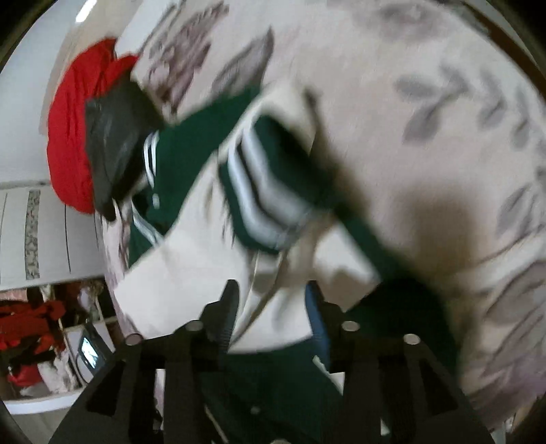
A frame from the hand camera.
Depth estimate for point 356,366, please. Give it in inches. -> Looks like 2 inches.
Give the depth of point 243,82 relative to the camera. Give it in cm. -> Around 25 centimetres.
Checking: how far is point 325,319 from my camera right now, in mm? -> It's 77 millimetres away.
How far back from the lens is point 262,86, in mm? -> 236 millimetres.
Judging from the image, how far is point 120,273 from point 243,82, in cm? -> About 54 centimetres.
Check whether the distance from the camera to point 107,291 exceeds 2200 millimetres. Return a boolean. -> false
